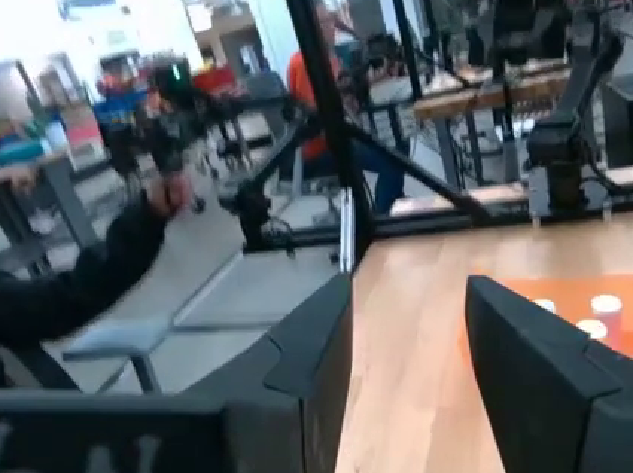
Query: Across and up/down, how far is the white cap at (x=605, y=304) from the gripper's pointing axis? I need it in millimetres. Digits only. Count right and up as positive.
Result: (233, -185)
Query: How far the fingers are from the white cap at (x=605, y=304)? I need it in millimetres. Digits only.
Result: 441
